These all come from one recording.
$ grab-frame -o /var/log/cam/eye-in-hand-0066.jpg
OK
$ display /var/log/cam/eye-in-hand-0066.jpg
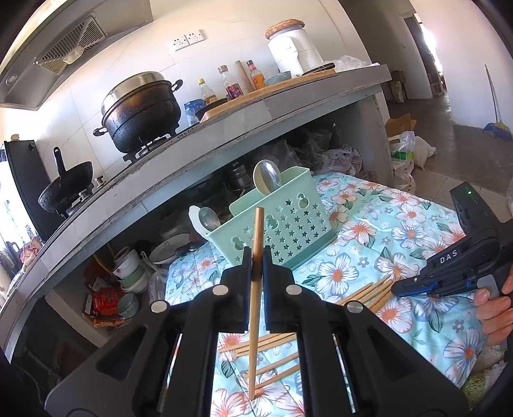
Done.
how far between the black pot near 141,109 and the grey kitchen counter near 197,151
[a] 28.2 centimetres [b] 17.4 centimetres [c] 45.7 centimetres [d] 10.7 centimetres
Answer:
[a] 28.2 centimetres
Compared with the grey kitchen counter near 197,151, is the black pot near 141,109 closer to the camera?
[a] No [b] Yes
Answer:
[a] No
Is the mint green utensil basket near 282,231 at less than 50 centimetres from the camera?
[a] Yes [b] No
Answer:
[a] Yes
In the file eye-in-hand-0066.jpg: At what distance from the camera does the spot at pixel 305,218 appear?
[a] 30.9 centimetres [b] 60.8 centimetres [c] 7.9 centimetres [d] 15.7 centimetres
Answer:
[a] 30.9 centimetres
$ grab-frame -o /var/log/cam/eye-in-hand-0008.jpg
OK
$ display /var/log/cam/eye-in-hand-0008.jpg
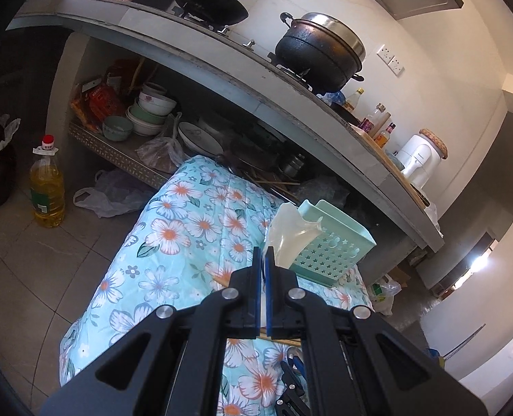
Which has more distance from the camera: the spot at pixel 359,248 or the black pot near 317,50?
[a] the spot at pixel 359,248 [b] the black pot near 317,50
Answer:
[b] the black pot near 317,50
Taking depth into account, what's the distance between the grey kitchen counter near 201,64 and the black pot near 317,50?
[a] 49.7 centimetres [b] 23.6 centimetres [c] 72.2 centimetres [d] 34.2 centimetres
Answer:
[d] 34.2 centimetres
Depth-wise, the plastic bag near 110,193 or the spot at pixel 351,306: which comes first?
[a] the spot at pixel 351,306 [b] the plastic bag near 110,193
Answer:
[a] the spot at pixel 351,306
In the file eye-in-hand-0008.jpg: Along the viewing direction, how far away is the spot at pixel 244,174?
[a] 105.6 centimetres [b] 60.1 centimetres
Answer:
[b] 60.1 centimetres
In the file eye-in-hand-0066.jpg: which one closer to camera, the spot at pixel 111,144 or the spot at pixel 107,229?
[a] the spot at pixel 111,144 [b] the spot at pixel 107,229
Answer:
[b] the spot at pixel 107,229
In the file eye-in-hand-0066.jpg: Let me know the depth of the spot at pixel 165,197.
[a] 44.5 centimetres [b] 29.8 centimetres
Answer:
[a] 44.5 centimetres
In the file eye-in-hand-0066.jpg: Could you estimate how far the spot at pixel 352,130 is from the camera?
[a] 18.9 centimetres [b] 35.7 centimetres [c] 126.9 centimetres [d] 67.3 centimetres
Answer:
[d] 67.3 centimetres
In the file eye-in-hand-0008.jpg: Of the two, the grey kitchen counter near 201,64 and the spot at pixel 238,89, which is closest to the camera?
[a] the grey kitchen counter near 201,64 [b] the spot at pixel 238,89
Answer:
[a] the grey kitchen counter near 201,64
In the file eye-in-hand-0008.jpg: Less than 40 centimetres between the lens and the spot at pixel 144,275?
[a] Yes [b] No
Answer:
[a] Yes
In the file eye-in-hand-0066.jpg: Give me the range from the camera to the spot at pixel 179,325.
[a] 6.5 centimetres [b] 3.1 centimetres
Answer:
[a] 6.5 centimetres
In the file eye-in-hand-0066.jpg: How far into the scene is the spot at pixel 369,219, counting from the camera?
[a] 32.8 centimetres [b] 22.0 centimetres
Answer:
[a] 32.8 centimetres
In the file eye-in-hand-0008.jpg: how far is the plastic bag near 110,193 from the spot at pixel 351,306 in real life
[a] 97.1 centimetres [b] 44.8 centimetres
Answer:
[a] 97.1 centimetres
